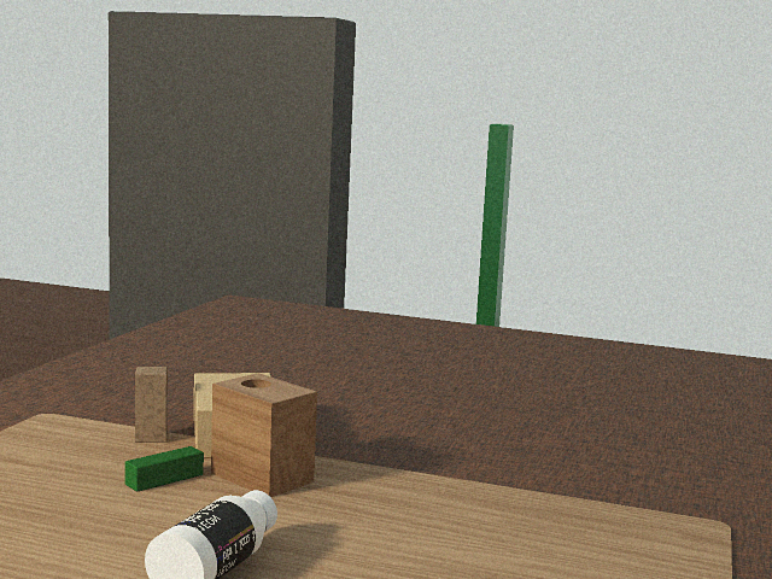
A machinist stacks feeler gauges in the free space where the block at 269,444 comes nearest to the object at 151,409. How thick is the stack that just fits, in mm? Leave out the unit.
85
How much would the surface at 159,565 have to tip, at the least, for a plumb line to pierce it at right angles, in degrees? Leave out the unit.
90
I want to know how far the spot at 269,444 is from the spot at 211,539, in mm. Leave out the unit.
164
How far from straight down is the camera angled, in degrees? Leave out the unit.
79
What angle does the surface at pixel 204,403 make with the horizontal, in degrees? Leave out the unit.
1
